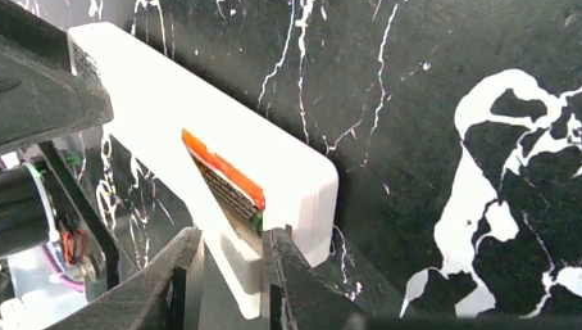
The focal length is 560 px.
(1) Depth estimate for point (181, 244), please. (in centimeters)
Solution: 13.0 centimeters from the camera.
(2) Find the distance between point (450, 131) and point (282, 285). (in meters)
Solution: Looks like 0.050 meters.
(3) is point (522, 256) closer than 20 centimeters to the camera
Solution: Yes
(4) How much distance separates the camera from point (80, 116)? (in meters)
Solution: That's 0.208 meters.
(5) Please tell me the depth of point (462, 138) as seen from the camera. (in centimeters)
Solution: Point (462, 138) sits about 11.9 centimeters away.
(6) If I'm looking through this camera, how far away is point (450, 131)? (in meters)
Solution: 0.121 meters from the camera.
